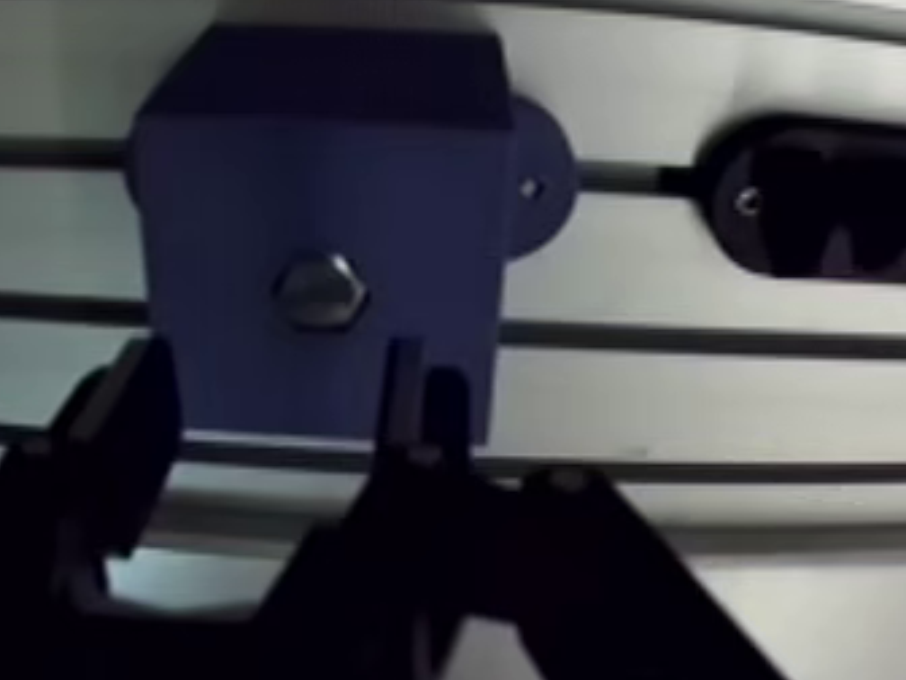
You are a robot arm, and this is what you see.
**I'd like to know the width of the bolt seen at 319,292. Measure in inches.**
roughly 0.7 in

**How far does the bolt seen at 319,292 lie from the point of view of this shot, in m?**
roughly 0.209 m

